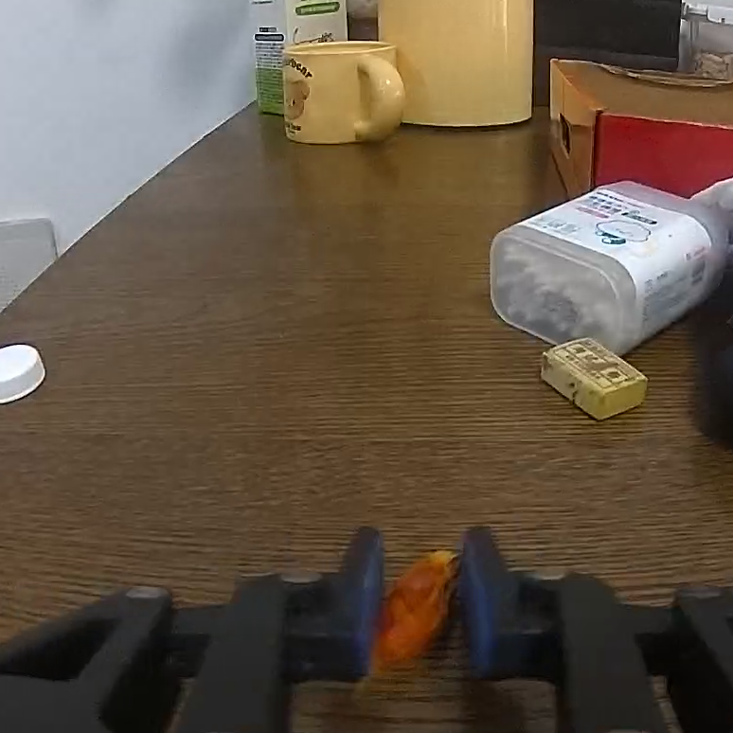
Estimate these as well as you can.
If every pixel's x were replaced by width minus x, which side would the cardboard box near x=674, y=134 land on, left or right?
left
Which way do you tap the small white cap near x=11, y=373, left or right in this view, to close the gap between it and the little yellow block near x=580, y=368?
right
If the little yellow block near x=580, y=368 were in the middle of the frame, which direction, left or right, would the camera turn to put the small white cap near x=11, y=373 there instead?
left
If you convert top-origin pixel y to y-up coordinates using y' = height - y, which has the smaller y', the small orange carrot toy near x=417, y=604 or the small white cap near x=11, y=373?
the small orange carrot toy
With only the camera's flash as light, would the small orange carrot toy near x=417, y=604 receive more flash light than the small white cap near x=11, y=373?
yes
